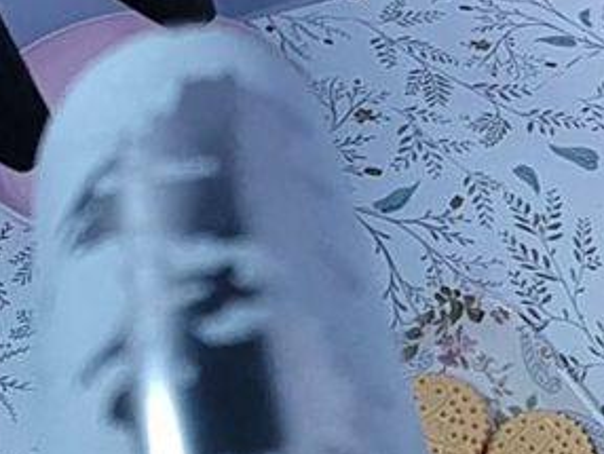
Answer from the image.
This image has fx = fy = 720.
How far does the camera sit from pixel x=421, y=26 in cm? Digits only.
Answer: 49.6
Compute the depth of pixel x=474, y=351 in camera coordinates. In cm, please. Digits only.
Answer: 32.2
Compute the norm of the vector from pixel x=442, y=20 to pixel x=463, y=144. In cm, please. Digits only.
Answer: 13.1
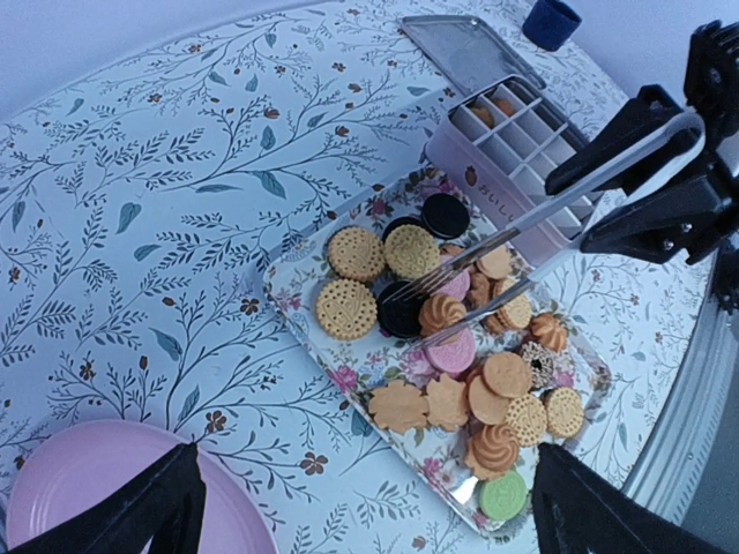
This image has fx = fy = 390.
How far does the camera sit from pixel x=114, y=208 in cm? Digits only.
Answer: 28.7
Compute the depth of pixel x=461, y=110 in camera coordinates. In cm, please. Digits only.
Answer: 37.2
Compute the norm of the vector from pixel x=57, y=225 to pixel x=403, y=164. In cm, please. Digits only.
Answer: 33.3
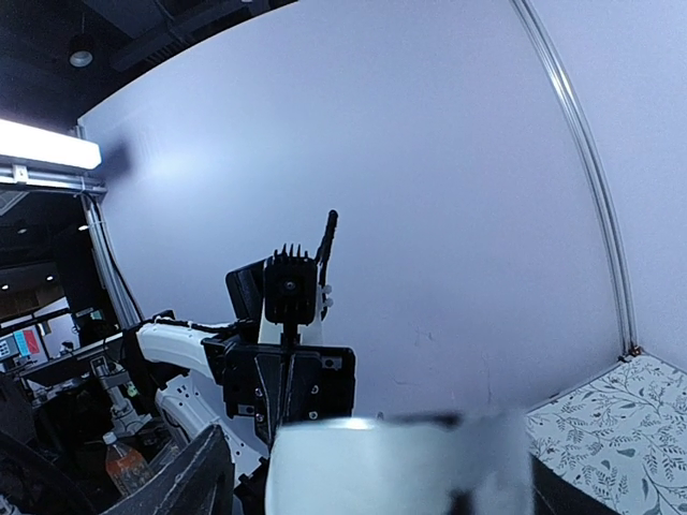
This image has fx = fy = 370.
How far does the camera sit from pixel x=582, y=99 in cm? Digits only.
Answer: 57.9
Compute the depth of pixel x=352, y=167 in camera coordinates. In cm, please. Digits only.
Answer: 65.6
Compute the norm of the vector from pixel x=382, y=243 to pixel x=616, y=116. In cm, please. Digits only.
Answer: 50.7
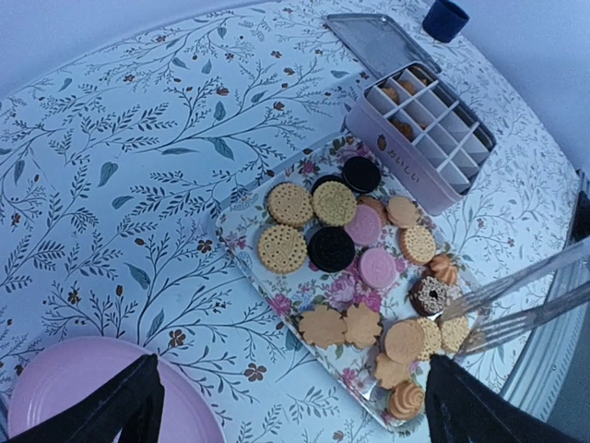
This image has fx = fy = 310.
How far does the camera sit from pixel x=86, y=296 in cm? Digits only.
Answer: 24.0
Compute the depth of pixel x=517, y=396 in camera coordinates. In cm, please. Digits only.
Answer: 30.8
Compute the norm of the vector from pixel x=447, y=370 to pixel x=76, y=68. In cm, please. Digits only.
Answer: 49.2
